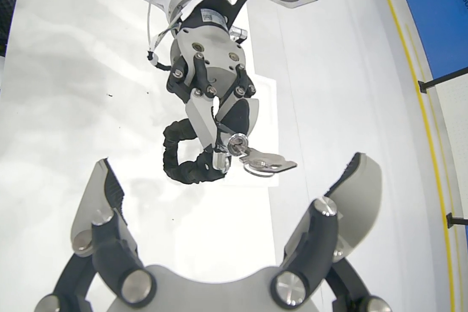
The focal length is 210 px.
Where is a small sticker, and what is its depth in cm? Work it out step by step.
Position in the image: (209, 15)
Endpoints: (201, 13), (225, 22)
Size in pixels = √((225 − 201)² + (22 − 13)²) = 26 px
True size ≈ 2.8 cm
Distance = focal length × true size ÷ size in pixels = 210 × 2.8 ÷ 26 = 22.6 cm
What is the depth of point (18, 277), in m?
0.349
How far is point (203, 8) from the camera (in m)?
0.217
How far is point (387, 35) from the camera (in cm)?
218.3
